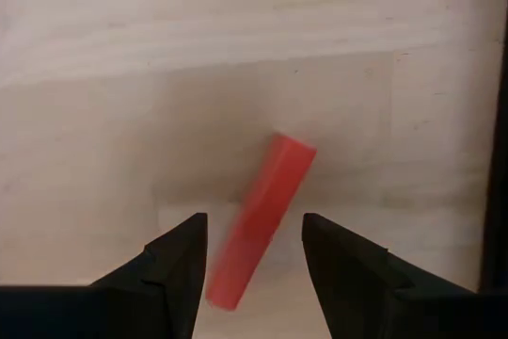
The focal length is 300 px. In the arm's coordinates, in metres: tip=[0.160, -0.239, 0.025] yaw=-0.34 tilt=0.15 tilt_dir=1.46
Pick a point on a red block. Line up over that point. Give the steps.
Red block: at (291, 154)
Spot straight below the gripper: (255, 206)
Gap right in the picture ≈ 0.014 m
Gap up in the picture ≈ 0.022 m
Picture right, in the arm's axes = (cos(yaw), sin(yaw)) = (cos(-0.34), sin(-0.34)) = (0.943, -0.333)
Picture up, in the arm's axes = (-sin(yaw), cos(yaw)) = (0.333, 0.943)
Move = gap right · picture right + gap up · picture up = 0.014 · (0.943, -0.333) + 0.022 · (0.333, 0.943) = (0.021, 0.016) m
Goal = tip + move = (0.160, -0.239) + (0.021, 0.016) = (0.181, -0.223) m
Length of the move = √(0.021² + 0.016²) = 0.026 m
Already lined up (within 0.02 m)? 0.026 ≥ 0.02, so no
